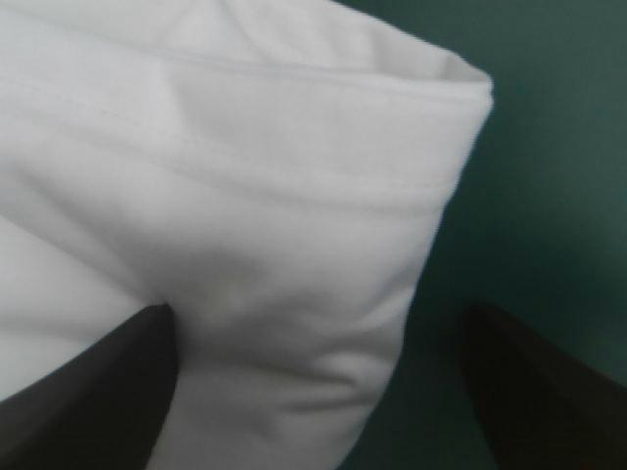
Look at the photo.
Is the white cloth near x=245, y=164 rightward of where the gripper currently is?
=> Nope
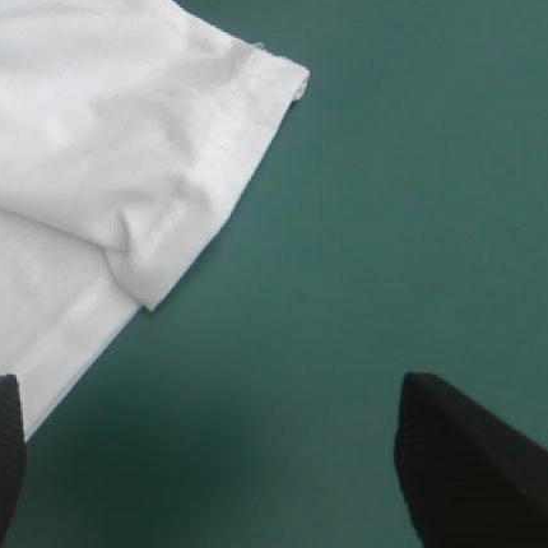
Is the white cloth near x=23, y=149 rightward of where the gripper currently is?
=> Nope
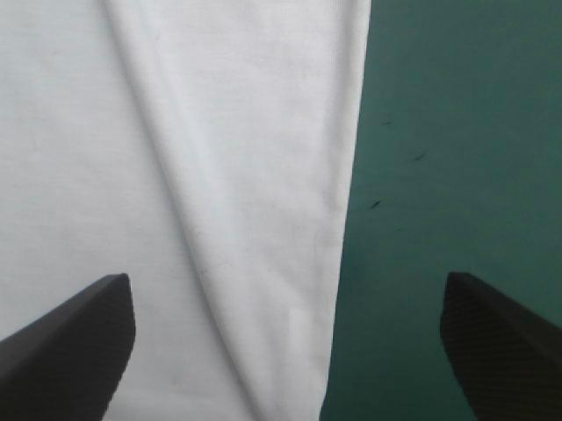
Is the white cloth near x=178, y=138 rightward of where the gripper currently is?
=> Nope
